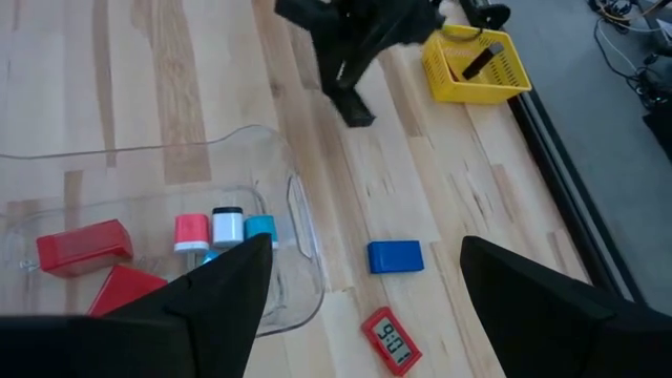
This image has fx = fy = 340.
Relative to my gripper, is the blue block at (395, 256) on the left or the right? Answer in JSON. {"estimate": "right"}
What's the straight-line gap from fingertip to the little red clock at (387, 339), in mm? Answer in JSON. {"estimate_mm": 286}
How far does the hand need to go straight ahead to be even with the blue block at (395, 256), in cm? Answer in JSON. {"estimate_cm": 24.3}
